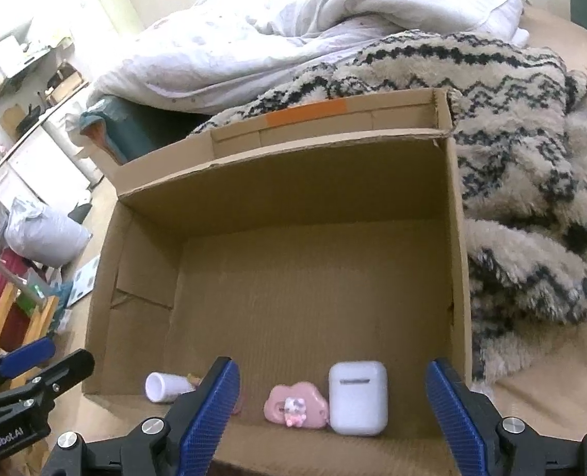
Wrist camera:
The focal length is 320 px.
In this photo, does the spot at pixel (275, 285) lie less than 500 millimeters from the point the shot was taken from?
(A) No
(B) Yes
B
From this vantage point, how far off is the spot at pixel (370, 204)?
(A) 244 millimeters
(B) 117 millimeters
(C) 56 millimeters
A
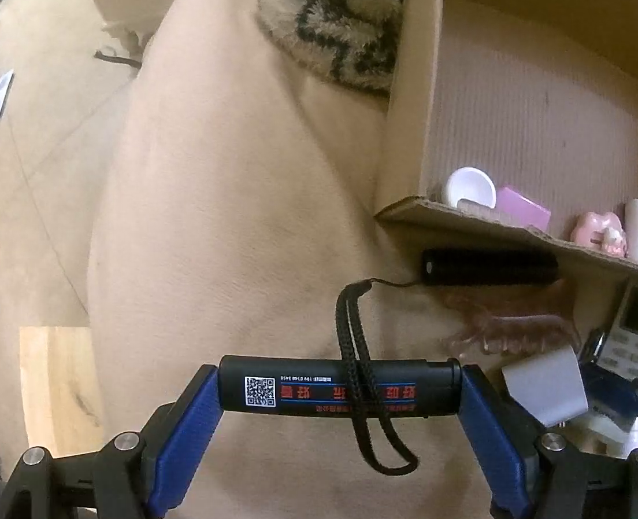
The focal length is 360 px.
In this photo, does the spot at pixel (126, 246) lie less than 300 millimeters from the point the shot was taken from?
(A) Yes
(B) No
A
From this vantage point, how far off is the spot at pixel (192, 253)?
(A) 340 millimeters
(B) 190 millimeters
B
